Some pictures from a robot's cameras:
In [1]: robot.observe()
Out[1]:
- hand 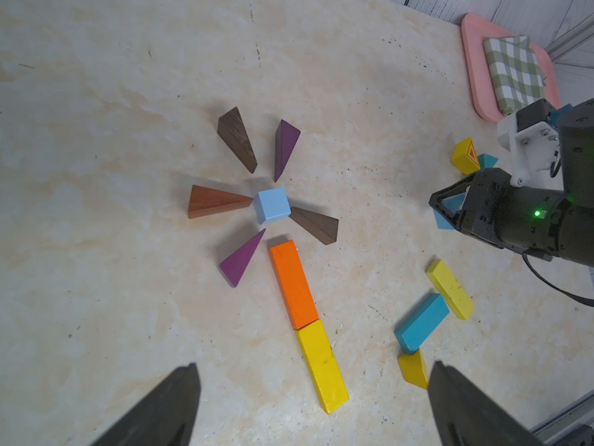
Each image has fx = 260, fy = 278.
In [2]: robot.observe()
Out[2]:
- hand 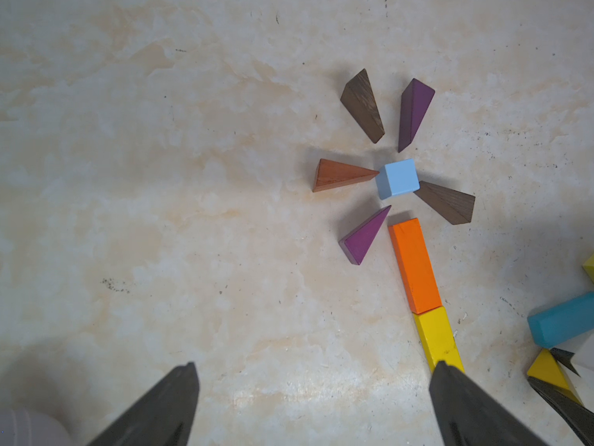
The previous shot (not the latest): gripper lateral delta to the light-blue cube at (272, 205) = left by 4cm
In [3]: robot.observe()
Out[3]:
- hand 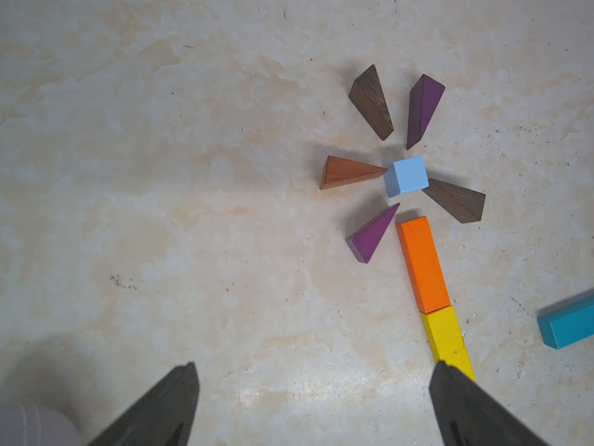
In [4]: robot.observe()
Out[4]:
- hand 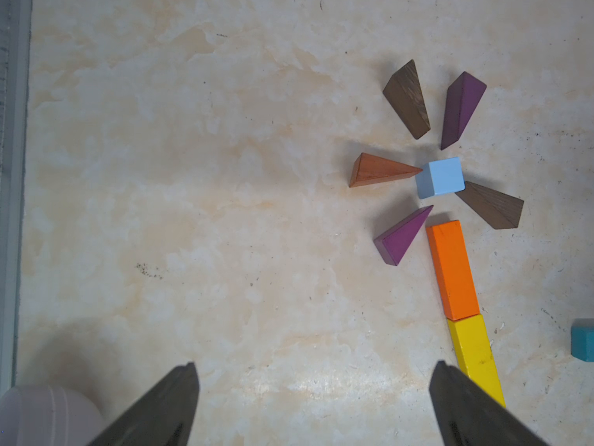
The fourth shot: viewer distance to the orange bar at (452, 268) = 25cm
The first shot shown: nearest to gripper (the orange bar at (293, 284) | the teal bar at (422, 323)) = the orange bar
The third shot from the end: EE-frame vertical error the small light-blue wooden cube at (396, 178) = up by 1cm
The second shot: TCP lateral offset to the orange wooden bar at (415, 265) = right by 11cm
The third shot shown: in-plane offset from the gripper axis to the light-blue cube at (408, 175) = right by 10cm / up by 1cm
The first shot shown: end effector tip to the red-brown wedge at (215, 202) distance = 20cm
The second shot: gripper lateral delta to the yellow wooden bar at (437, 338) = right by 13cm
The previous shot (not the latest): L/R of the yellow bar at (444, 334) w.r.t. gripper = right
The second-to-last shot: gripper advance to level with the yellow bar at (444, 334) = 13cm
